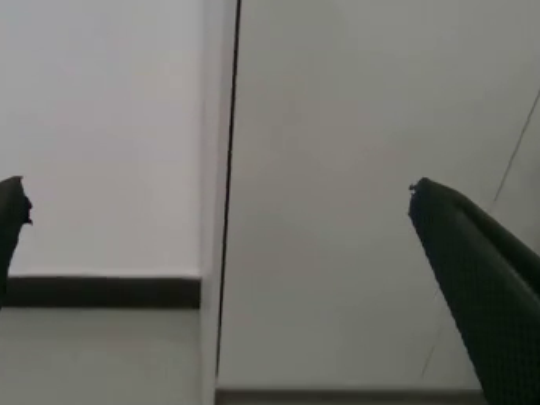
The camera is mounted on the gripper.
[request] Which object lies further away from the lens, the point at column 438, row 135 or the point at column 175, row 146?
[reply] point at column 175, row 146
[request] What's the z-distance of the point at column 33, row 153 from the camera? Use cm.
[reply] 54.3
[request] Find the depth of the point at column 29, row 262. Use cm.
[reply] 61.4
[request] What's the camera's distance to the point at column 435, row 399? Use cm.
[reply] 64.0
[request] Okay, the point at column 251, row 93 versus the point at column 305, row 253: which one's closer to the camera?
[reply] point at column 251, row 93
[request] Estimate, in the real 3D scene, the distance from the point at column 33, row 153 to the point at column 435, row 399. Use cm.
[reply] 55.6
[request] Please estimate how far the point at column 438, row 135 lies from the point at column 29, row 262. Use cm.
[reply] 50.5
